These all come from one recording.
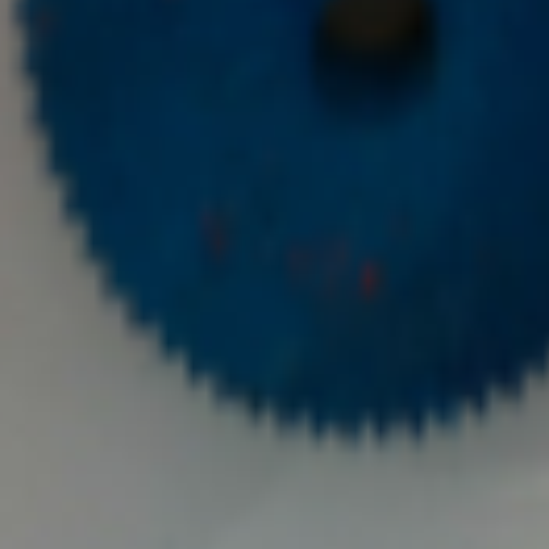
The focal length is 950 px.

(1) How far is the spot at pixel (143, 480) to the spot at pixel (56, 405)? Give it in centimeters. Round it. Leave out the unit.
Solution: 4
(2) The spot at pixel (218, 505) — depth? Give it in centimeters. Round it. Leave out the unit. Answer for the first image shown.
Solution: 34
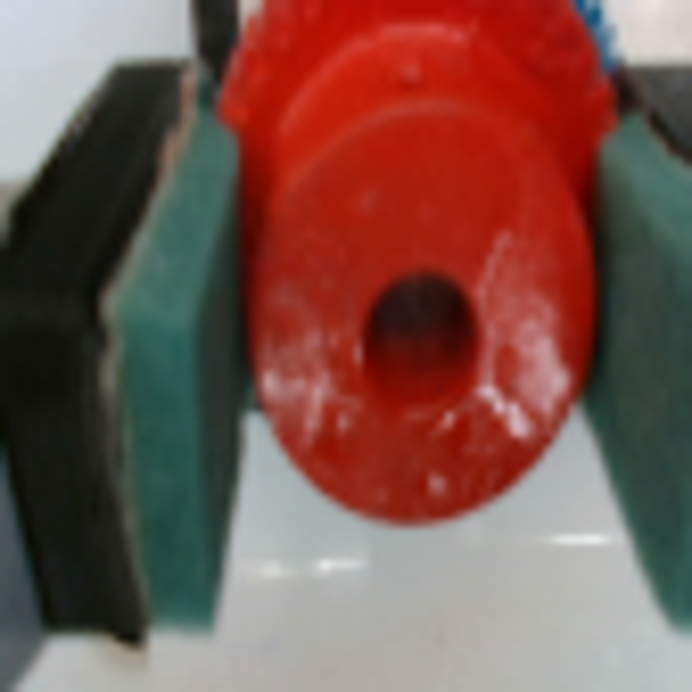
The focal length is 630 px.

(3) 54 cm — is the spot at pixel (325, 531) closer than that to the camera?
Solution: yep
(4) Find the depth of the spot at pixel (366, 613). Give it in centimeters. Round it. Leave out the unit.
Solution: 43
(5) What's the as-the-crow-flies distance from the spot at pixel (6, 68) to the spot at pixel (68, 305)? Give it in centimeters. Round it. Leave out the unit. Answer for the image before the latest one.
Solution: 8
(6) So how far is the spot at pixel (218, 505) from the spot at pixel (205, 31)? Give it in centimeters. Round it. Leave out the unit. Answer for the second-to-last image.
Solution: 18
